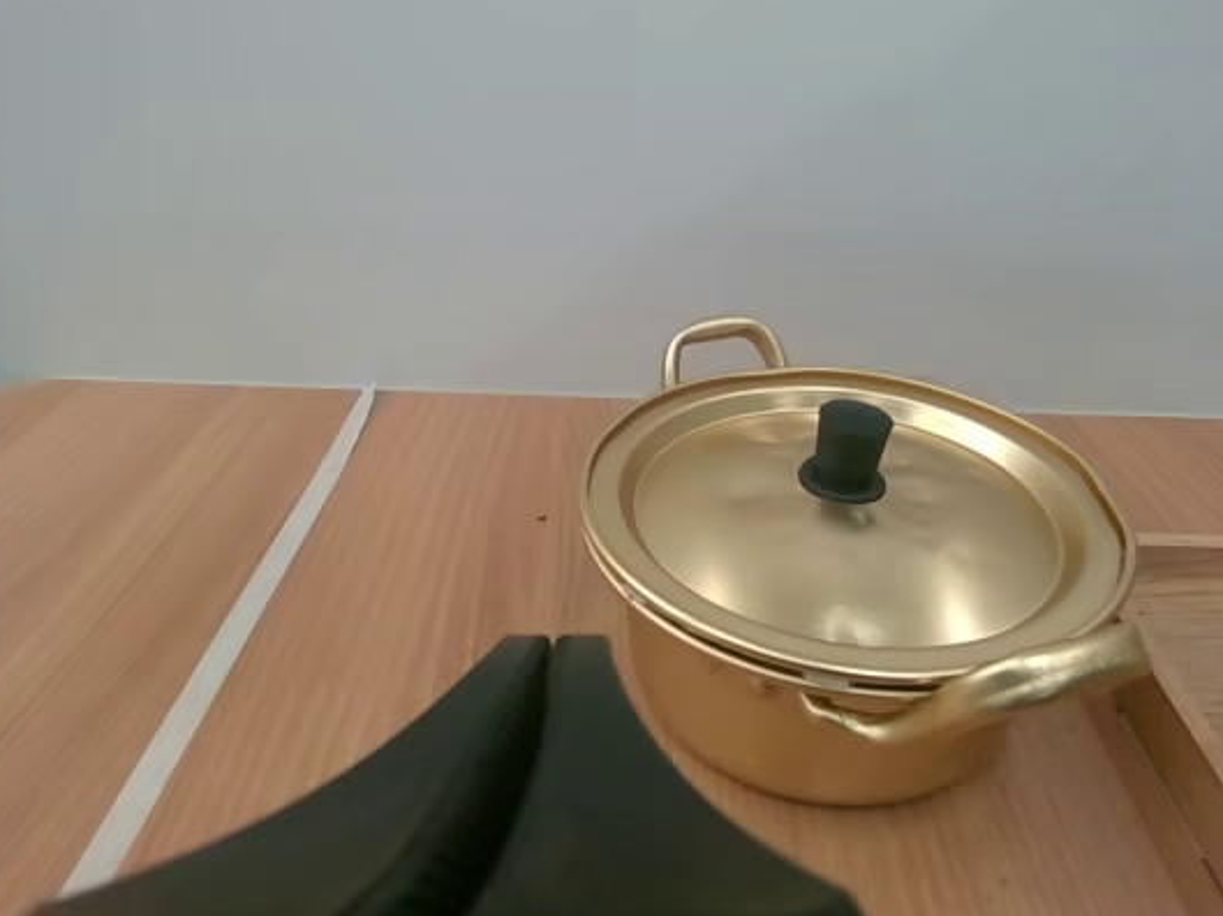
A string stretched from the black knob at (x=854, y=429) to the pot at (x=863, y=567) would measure 4.3 centimeters.
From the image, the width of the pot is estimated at 15.6 centimeters.
